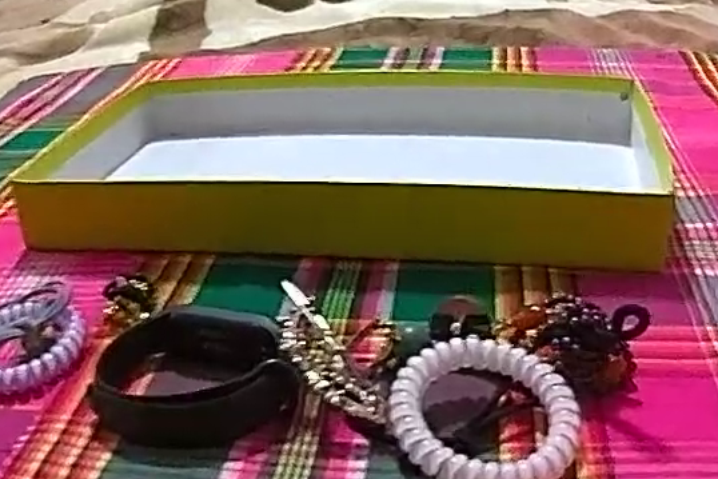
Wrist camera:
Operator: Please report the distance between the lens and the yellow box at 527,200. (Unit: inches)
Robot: 11.8 in
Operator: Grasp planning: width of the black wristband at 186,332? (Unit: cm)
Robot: 6.2 cm
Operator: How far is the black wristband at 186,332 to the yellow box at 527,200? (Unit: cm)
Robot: 13.2 cm
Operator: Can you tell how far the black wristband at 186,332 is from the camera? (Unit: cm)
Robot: 27.0 cm
